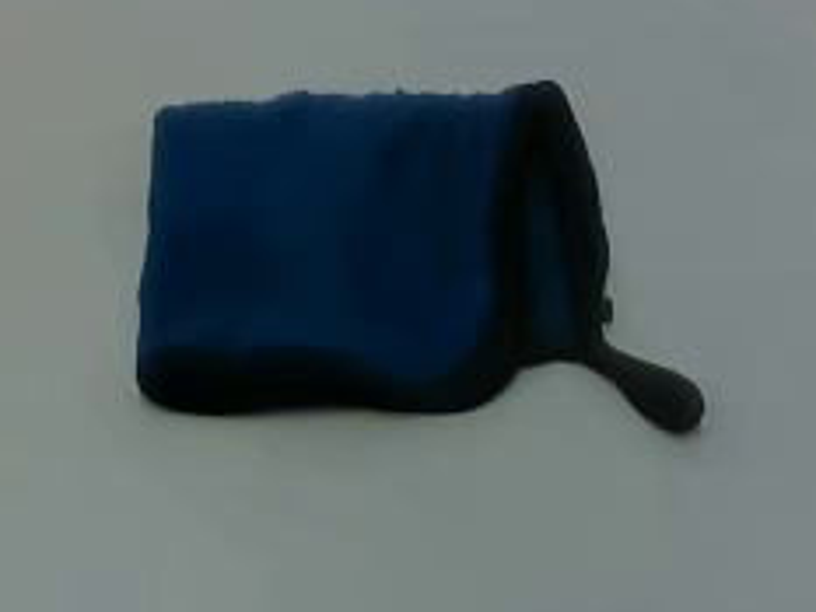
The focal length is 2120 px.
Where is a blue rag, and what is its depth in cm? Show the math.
Position in the image: (351, 250)
Edges: (150, 238), (608, 258)
Size in the image = √((608 - 150)² + (258 - 238)²) = 458 px
Real size ≈ 12.5 cm
Distance = focal length · real size / size in the image = 2120 · 12.5 / 458 = 57.9 cm
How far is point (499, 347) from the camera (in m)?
0.564
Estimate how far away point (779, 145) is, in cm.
61.6
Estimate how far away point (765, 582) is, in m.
0.533
